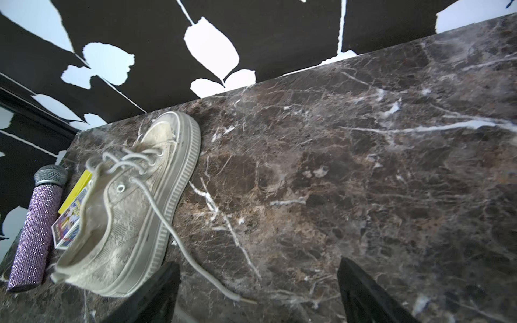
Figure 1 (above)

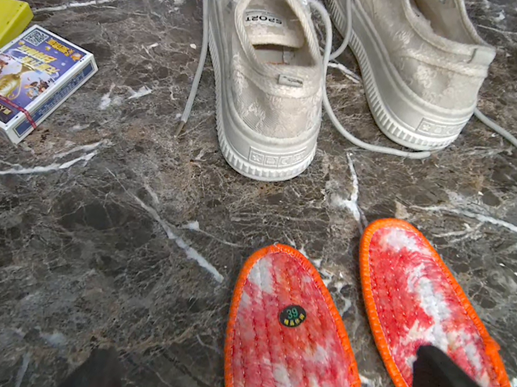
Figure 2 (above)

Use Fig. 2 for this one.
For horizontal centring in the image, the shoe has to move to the left.
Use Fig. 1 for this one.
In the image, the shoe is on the left.
